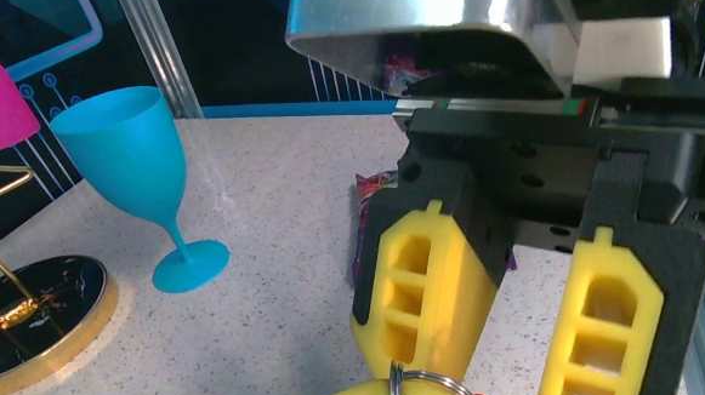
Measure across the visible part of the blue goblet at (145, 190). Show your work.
Real size: about 18.2 cm
Edges: (98, 96), (194, 287)
Apparent size = sqrt((194 - 98)^2 + (287 - 96)^2) = 214 px
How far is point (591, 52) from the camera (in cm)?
10.6
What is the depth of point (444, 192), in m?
0.123
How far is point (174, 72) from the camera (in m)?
0.773
